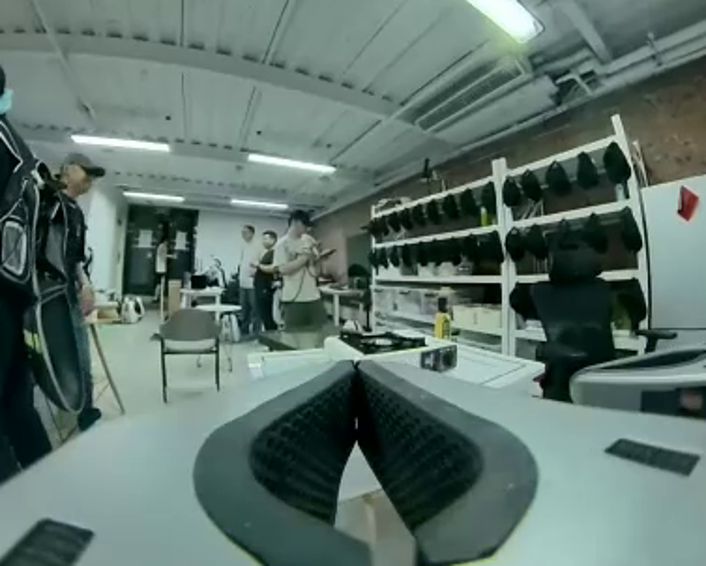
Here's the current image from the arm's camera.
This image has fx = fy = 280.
1. Estimate the distance between the camera and the spot at (227, 74). (Unit: m)
approx. 1.90 m
2. How far into the scene is the spot at (128, 182), counting from the camera in m?
approx. 4.25 m
3. How far away does the spot at (534, 6) sit from the point where this was shot in m?
approx. 1.23 m
4. For this image, determine the depth of the spot at (212, 345). (Unit: m)
approx. 2.43 m
